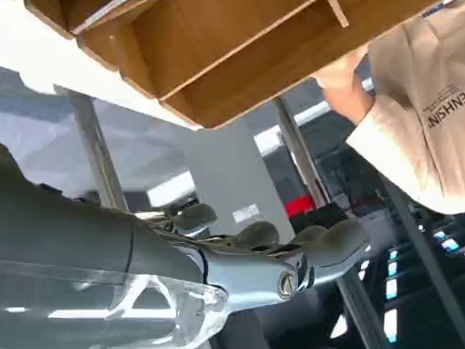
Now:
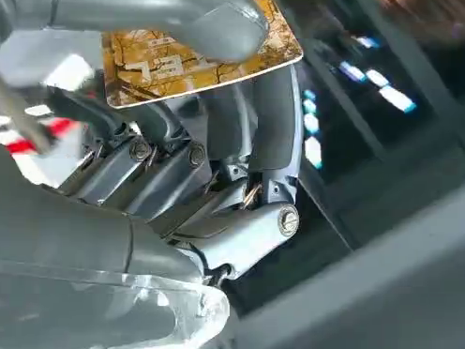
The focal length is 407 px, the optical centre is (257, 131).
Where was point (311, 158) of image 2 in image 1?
[387, 328]
